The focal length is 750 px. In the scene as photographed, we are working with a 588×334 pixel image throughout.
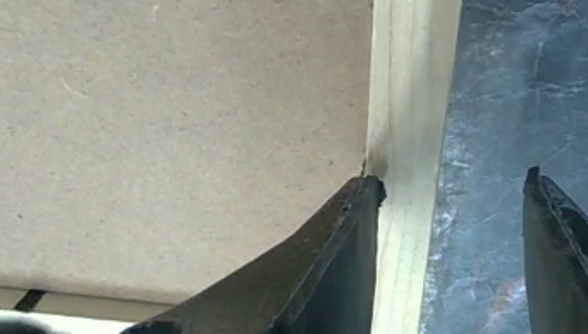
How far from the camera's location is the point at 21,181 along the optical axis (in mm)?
188

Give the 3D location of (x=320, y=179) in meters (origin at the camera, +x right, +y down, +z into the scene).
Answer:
(0.007, 0.003, 0.170)

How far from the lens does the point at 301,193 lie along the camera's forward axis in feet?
0.57

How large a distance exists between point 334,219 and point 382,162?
0.04m

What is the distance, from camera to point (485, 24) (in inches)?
5.60

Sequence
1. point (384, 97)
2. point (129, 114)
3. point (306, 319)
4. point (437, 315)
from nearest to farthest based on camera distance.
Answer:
1. point (306, 319)
2. point (384, 97)
3. point (129, 114)
4. point (437, 315)

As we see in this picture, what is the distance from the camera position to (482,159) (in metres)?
0.17

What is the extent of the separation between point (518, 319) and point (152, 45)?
0.390 ft

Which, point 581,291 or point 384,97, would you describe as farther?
point 384,97

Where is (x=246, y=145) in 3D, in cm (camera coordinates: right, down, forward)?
(-0.9, -0.5, 16.7)

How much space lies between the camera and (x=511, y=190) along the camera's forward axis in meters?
0.17

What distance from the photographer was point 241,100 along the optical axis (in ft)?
0.52

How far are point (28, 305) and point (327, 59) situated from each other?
110mm

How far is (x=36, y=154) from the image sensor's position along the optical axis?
0.18 metres

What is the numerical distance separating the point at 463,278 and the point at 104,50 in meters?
0.10

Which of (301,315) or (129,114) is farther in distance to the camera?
(129,114)

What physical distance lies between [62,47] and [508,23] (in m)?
0.09

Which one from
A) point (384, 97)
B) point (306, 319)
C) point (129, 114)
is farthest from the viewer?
point (129, 114)

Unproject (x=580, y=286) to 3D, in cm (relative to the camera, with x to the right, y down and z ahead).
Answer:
(3.4, 1.4, 8.4)

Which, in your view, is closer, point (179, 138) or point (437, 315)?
point (179, 138)

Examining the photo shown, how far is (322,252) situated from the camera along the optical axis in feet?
0.34

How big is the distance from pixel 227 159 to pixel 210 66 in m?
0.02

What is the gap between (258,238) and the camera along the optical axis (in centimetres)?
18.6
